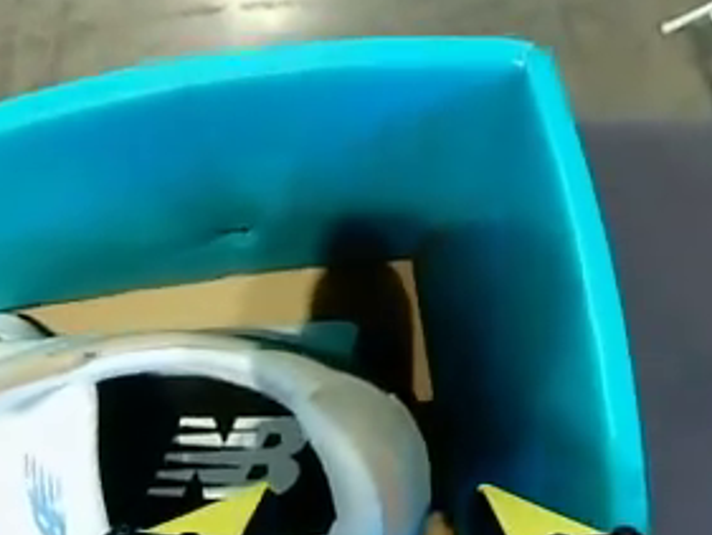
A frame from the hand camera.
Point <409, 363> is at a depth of 223 mm.
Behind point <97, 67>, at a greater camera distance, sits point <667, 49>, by 164 mm.
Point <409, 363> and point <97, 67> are 1142 mm apart.
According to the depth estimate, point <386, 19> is 1132 mm from the camera.
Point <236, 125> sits 109 mm from the camera.
